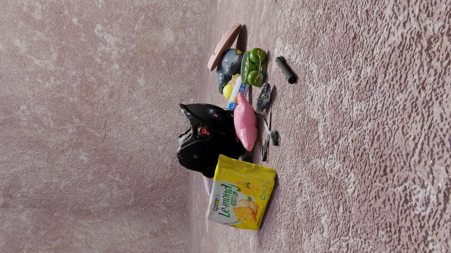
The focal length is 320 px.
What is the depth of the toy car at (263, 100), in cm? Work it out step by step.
Edge pixels: (270, 84), (257, 113)
Physical size: about 8.9 cm
Size in pixels = sqrt((270 - 257)^2 + (113 - 84)^2) = 32 px
Depth = focal length * physical size / size in pixels = 320 * 8.9 / 32 = 89.0 cm
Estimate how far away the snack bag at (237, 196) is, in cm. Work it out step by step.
Edge pixels: (247, 161), (229, 226)
Physical size: about 18.6 cm
Size in pixels = sqrt((247 - 229)^2 + (226 - 161)^2) = 67 px
Depth = focal length * physical size / size in pixels = 320 * 18.6 / 67 = 88.8 cm
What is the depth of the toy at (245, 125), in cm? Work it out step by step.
Edge pixels: (242, 94), (248, 151)
Physical size: about 18.0 cm
Size in pixels = sqrt((248 - 242)^2 + (151 - 94)^2) = 57 px
Depth = focal length * physical size / size in pixels = 320 * 18.0 / 57 = 101.1 cm
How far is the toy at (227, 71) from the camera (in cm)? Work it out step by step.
Edge pixels: (236, 49), (219, 93)
Physical size: about 19.5 cm
Size in pixels = sqrt((236 - 219)^2 + (93 - 49)^2) = 47 px
Depth = focal length * physical size / size in pixels = 320 * 19.5 / 47 = 132.8 cm
